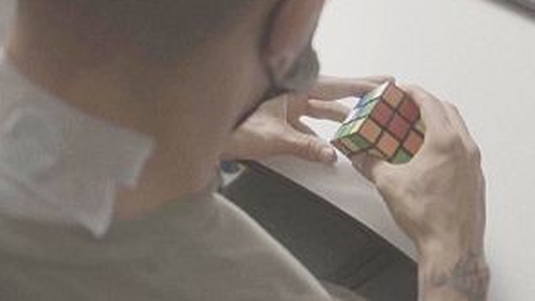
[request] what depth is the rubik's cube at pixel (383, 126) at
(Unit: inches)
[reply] 54.2 in
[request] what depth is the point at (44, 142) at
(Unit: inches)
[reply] 41.8 in
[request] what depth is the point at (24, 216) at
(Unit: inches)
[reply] 41.7 in
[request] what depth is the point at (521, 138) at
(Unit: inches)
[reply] 56.4 in
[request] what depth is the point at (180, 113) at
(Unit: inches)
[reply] 42.3 in
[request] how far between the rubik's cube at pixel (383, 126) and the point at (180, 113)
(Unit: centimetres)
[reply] 33.8 cm
